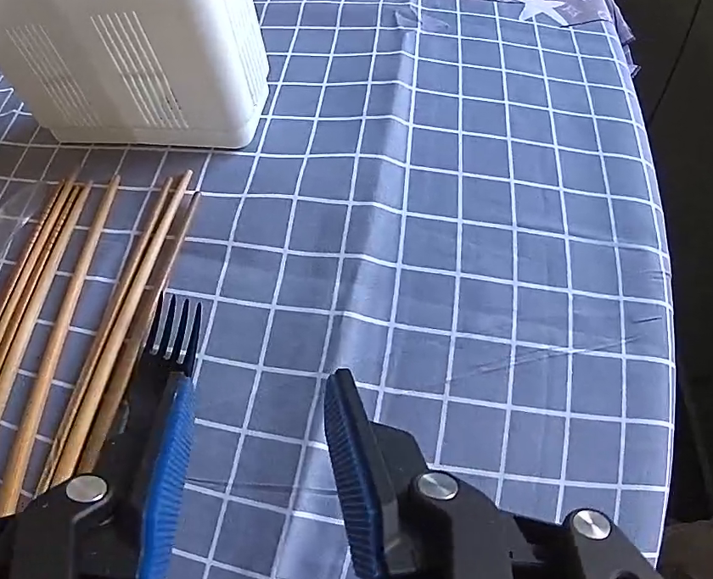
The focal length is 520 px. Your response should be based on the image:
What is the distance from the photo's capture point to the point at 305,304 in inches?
8.62

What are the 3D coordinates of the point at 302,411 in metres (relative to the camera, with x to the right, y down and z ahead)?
(-0.020, 0.048, 0.200)

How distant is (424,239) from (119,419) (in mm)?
153

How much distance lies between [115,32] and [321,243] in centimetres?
13.0

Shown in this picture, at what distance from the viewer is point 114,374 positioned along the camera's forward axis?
0.673 feet

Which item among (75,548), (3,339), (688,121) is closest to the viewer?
(75,548)

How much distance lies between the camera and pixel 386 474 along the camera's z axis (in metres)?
0.087

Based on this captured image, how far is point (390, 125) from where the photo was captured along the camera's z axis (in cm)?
25.7

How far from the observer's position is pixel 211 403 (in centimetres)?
20.2

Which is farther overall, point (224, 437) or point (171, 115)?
point (171, 115)

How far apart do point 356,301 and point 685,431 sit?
0.878 m

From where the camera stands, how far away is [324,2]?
1.018ft

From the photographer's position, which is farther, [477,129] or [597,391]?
[477,129]

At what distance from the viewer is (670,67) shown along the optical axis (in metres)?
0.658

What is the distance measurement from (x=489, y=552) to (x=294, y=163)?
21.5cm

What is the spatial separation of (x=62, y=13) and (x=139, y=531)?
0.206 meters

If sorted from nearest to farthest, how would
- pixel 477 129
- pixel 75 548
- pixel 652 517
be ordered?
pixel 75 548 → pixel 652 517 → pixel 477 129

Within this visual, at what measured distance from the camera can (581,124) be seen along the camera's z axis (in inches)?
10.16

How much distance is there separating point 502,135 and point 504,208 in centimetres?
4.6

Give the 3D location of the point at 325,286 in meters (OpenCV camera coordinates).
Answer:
(-0.013, -0.001, 0.222)

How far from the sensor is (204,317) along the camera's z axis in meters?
0.219

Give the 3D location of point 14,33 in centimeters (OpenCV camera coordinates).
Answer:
(-15.3, -12.0, 18.3)

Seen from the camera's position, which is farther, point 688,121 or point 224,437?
point 688,121
